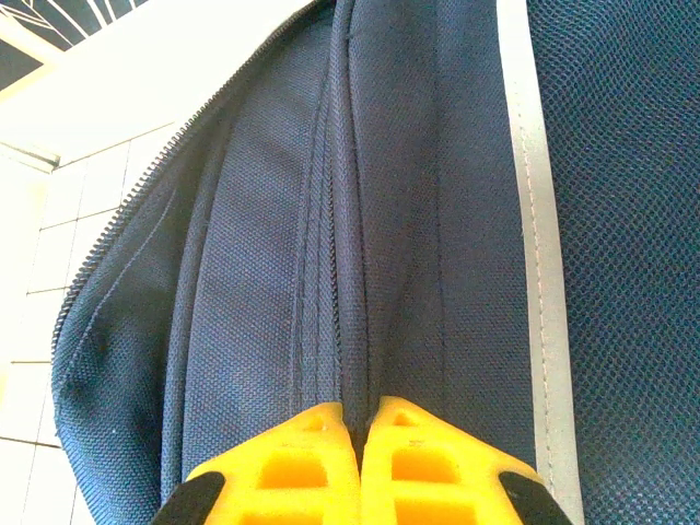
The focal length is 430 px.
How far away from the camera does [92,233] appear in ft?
1.921

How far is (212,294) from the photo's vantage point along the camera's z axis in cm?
10.3

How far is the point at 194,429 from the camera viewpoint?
95 millimetres

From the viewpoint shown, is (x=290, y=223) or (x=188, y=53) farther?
(x=188, y=53)

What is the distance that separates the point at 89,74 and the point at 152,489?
0.574 m

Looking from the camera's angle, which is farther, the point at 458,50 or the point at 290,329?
the point at 458,50

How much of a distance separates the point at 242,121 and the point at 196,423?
0.078 m

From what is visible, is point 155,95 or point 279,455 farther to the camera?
point 155,95

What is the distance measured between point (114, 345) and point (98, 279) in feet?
0.053

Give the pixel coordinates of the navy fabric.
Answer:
(436, 219)

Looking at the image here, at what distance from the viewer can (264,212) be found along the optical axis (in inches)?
4.23

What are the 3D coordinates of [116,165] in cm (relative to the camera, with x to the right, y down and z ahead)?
(-32.4, -14.1, 59.5)

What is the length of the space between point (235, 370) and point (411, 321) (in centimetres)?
4.1

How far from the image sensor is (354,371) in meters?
0.077

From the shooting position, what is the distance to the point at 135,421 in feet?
0.333

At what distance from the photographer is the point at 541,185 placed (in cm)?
9.8

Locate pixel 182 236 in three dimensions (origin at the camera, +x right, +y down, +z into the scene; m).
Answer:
(-0.044, -0.008, 0.112)

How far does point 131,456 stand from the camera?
99 millimetres
